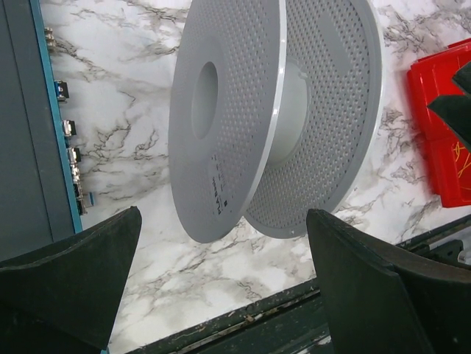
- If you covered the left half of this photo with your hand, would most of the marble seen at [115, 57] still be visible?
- No.
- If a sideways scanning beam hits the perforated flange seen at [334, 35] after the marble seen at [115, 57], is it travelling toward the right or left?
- Right.
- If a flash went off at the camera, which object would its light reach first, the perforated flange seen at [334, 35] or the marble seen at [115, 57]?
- The perforated flange.
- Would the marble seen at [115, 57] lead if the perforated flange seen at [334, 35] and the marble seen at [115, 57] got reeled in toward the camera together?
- No.
